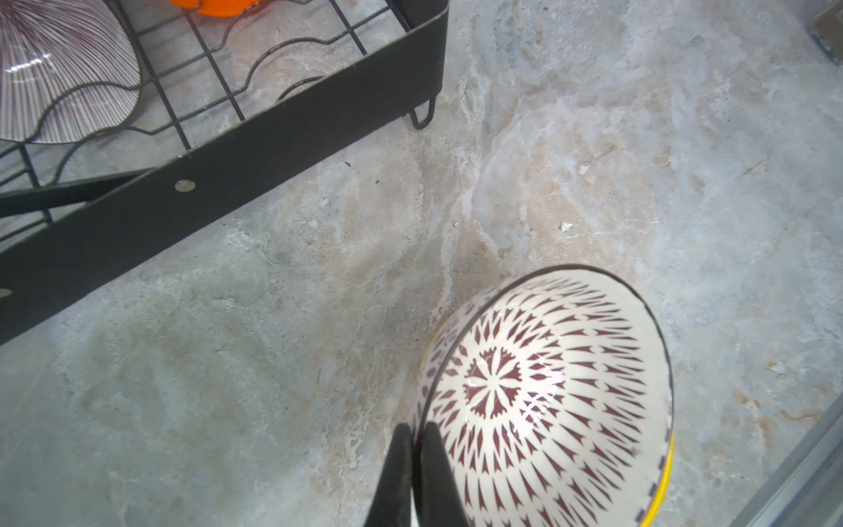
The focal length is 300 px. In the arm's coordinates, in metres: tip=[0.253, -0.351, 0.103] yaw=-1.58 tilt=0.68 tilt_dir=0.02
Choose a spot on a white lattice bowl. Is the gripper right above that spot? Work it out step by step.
White lattice bowl: pixel (547, 396)
Spot straight below the gripper: (414, 391)
Offset right in the image ≈ 0.065 m
Offset up in the image ≈ 0.004 m
Image right, in the arm's axes = (cos(yaw), sin(yaw)) = (cos(-1.58), sin(-1.58)) = (-0.009, -1.000)
Image up, in the arm's axes = (-sin(yaw), cos(yaw)) = (1.000, -0.009)
Move = offset right · image right + offset up · image up = 0.065 · (-0.009, -1.000) + 0.004 · (1.000, -0.009) = (0.003, -0.065) m
New position = tip + move = (0.253, -0.351) + (0.003, -0.065) = (0.256, -0.416) m
Length of the move = √(0.003² + (-0.065)²) = 0.065 m
Lined up (within 0.02 m)? 0.065 ≥ 0.02, so no
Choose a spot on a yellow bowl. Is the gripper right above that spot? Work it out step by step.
Yellow bowl: pixel (665, 483)
Spot straight below the gripper: (414, 391)
Offset right in the image ≈ 0.099 m
Offset up in the image ≈ -0.022 m
Image right, in the arm's axes = (cos(yaw), sin(yaw)) = (cos(-1.58), sin(-1.58)) = (-0.009, -1.000)
Image up, in the arm's axes = (-sin(yaw), cos(yaw)) = (1.000, -0.009)
Move = offset right · image right + offset up · image up = 0.099 · (-0.009, -1.000) + (-0.022) · (1.000, -0.009) = (-0.023, -0.099) m
New position = tip + move = (0.253, -0.351) + (-0.023, -0.099) = (0.230, -0.450) m
Length of the move = √((-0.023)² + (-0.099)²) = 0.102 m
Lined up (within 0.02 m)? 0.102 ≥ 0.02, so no
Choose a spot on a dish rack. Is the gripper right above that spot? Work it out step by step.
Dish rack: pixel (228, 182)
Spot straight below the gripper: (414, 391)
Offset right in the image ≈ -0.097 m
Offset up in the image ≈ 0.105 m
Image right, in the arm's axes = (cos(yaw), sin(yaw)) = (cos(-1.58), sin(-1.58)) = (-0.009, -1.000)
Image up, in the arm's axes = (-sin(yaw), cos(yaw)) = (1.000, -0.009)
Move = offset right · image right + offset up · image up = -0.097 · (-0.009, -1.000) + 0.105 · (1.000, -0.009) = (0.106, 0.096) m
New position = tip + move = (0.253, -0.351) + (0.106, 0.096) = (0.359, -0.255) m
Length of the move = √(0.106² + 0.096²) = 0.143 m
Lined up (within 0.02 m)? 0.143 ≥ 0.02, so no
